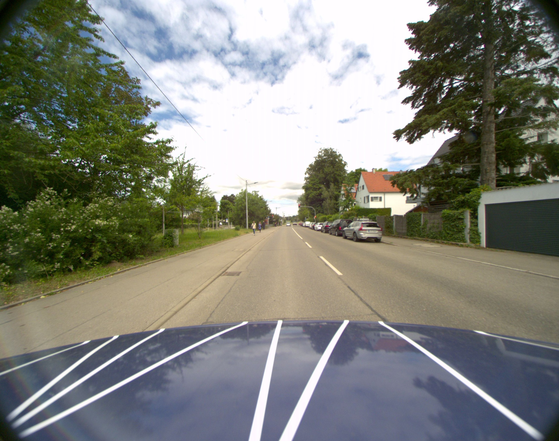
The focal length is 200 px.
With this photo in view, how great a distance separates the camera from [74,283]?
525 cm

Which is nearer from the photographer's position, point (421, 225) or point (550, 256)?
point (550, 256)

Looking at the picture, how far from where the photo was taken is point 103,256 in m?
6.60

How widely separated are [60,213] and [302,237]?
58.7ft

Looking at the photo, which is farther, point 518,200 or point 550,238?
point 518,200

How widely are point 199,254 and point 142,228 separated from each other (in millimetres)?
2886

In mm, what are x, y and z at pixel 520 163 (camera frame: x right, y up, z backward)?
(16977, 4201, -13869)

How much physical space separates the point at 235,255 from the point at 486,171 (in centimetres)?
1746

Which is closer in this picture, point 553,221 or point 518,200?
point 553,221

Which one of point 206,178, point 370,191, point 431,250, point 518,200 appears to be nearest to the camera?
point 518,200

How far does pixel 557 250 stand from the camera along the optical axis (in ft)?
25.7

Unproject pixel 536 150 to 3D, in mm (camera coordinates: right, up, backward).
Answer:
(17276, 4893, -13246)

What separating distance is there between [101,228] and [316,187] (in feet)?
191

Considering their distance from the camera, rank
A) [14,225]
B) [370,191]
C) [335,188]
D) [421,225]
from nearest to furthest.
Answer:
1. [14,225]
2. [421,225]
3. [370,191]
4. [335,188]

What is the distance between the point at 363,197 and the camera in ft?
134

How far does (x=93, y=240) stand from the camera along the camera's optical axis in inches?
237

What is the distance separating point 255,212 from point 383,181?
26.6 m

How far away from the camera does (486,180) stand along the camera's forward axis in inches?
527

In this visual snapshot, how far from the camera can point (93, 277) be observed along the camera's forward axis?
574 cm

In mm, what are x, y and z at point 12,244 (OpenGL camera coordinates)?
(-6533, -520, -4786)

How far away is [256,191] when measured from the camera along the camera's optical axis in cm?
4746

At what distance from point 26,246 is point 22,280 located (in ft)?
2.81

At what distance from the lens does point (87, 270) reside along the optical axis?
20.4 ft
